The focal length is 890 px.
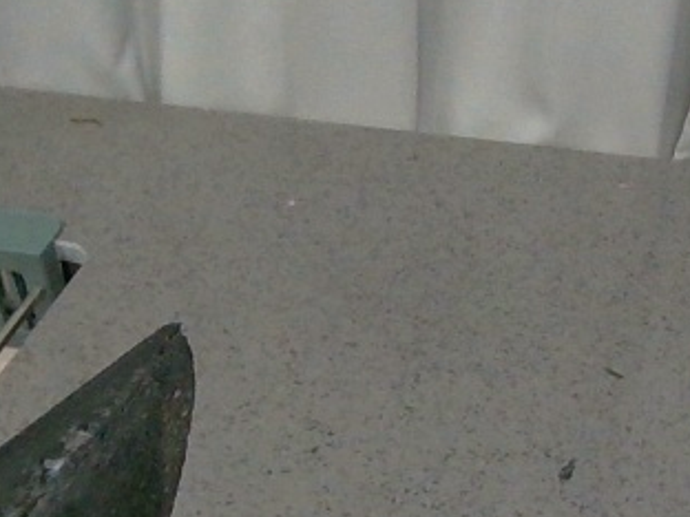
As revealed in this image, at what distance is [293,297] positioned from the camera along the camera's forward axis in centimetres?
53.2

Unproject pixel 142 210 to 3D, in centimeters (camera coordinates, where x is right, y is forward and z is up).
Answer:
(-13.2, 60.7, 3.2)

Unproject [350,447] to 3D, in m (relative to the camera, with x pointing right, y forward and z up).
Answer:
(0.004, 0.440, -0.091)

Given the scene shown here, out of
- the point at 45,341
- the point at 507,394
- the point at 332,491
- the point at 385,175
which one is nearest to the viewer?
the point at 332,491

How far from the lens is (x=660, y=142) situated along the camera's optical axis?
642 mm

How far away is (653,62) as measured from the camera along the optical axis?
1.984 feet

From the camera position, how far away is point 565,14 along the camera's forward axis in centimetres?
60.3

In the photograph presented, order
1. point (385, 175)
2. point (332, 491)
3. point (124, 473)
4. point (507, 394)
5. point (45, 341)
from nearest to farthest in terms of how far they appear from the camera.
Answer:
point (124, 473) → point (332, 491) → point (507, 394) → point (45, 341) → point (385, 175)

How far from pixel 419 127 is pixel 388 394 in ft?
0.940

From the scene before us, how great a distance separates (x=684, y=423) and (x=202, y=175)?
36.6cm

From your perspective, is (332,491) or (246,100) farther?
(246,100)

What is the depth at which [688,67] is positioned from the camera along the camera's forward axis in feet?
2.020

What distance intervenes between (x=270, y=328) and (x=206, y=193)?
14.7 cm

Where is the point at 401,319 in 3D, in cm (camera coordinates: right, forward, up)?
(3.3, 51.3, -3.5)

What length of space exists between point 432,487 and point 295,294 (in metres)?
0.159

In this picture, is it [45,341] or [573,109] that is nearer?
[45,341]

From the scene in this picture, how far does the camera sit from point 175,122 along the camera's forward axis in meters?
0.696

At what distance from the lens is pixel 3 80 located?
734mm

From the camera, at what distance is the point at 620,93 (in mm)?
627

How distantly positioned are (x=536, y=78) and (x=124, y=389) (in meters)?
0.598

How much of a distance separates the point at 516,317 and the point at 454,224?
9.8cm

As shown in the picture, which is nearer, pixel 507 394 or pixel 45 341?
pixel 507 394

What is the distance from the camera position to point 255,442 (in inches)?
17.53
